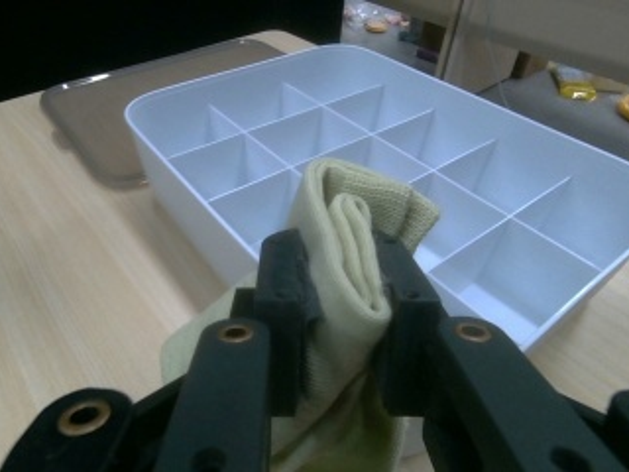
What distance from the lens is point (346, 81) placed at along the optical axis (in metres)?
0.425

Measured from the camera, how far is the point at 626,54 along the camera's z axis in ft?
4.330

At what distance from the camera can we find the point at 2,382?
0.769ft

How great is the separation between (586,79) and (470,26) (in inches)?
37.60

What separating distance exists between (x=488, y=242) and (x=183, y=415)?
0.827ft

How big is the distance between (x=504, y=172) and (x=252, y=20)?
3.155 ft

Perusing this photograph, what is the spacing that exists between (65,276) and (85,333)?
0.055 m

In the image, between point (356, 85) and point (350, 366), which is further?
point (356, 85)

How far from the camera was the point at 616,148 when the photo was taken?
1795 mm

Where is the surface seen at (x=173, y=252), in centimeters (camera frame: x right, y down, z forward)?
(-10.5, 1.3, 31.3)

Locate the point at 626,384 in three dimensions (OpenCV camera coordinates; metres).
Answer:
(0.181, 0.087, 0.259)

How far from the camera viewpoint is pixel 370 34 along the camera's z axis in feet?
7.931

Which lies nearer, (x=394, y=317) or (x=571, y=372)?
(x=394, y=317)

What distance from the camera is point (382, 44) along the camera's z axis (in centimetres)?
232.7

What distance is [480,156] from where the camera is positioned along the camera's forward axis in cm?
34.0

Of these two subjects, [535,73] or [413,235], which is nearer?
[413,235]

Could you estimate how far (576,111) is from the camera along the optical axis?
2.017m
